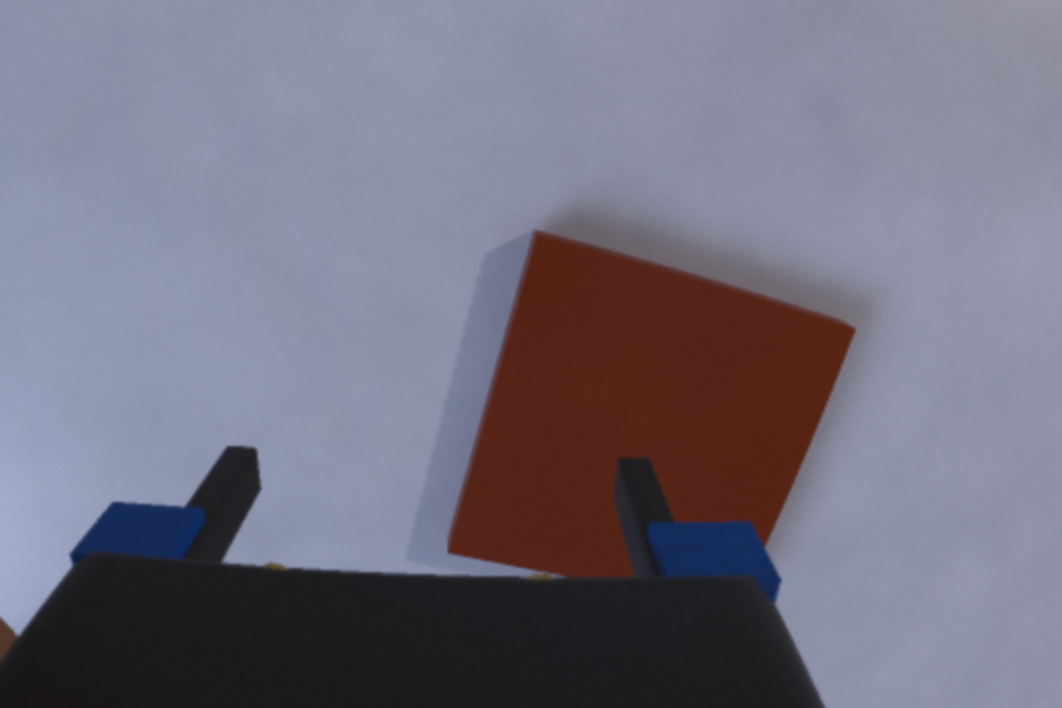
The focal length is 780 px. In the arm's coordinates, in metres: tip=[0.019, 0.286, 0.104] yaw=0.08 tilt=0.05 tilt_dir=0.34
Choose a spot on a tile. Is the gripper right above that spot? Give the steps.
Tile: pixel (644, 393)
Going straight down, the gripper lands at: (442, 348)
Error right in the image ≈ 0.057 m
Error up in the image ≈ -0.010 m
Image right, in the arm's axes = (cos(yaw), sin(yaw)) = (cos(0.08), sin(0.08)) = (0.997, 0.080)
Image up, in the arm's axes = (-sin(yaw), cos(yaw)) = (-0.080, 0.997)
Move = error right * image right + error up * image up = 0.057 * (0.997, 0.080) + (-0.010) * (-0.080, 0.997) = (0.058, -0.005) m
New position = tip + move = (0.019, 0.286) + (0.058, -0.005) = (0.077, 0.281) m
Distance to move = sqrt(0.058^2 + (-0.005)^2) = 0.058 m
Lined up (within 0.02 m)? 0.058 >= 0.02, so no
